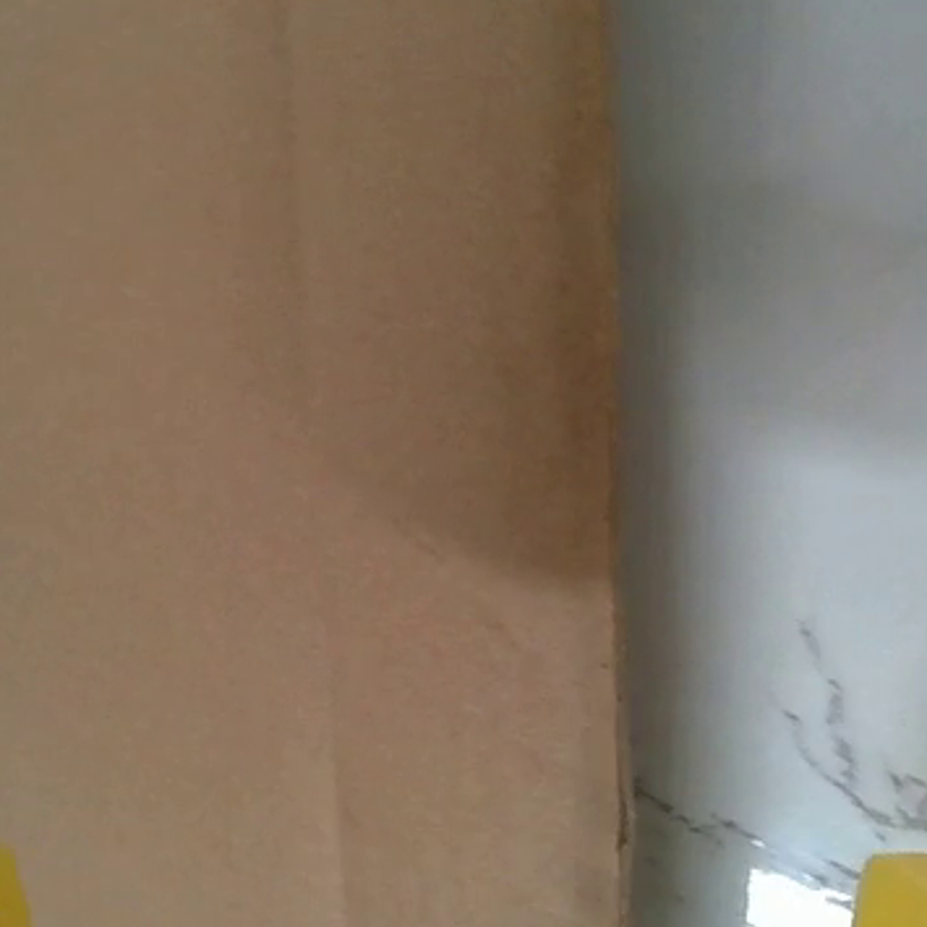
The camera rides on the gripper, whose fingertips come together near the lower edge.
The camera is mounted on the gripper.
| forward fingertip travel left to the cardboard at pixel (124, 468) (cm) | 9 |
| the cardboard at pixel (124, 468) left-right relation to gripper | left |
